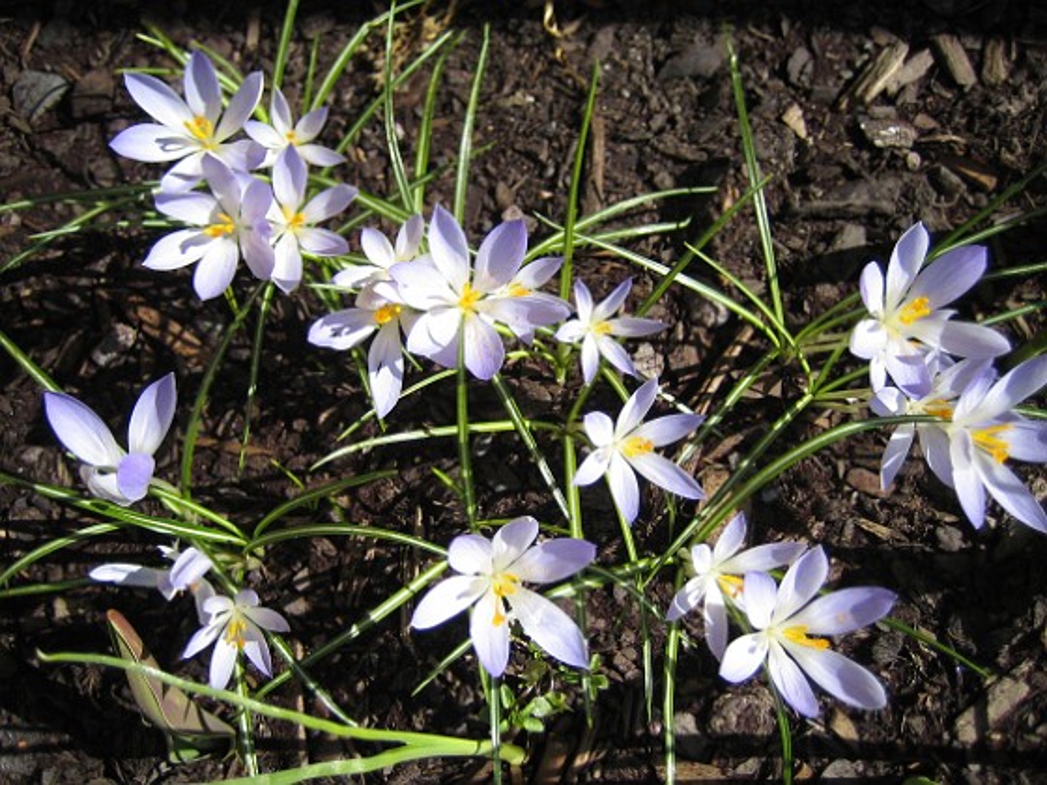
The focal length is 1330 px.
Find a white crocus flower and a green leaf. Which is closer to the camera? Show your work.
White crocus flower: pixel (509, 593), depth ≈ 35.8 cm
Green leaf: pixel (169, 701), depth ≈ 41.0 cm
Compare the depths: 35.8 < 41.0
Closer to the camera: white crocus flower
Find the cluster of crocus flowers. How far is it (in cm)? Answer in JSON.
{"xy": [232, 180], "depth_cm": 36.8}
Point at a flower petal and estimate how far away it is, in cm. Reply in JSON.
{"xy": [81, 430], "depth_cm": 36.6}
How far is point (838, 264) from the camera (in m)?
0.471
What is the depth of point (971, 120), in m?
0.486
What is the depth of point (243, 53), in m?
0.523
